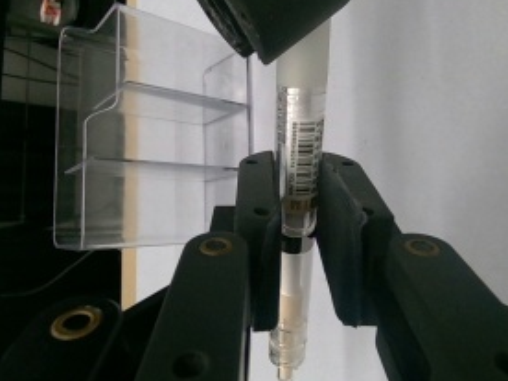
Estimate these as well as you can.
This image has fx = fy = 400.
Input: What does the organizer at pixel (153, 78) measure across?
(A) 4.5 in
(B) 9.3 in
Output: (A)
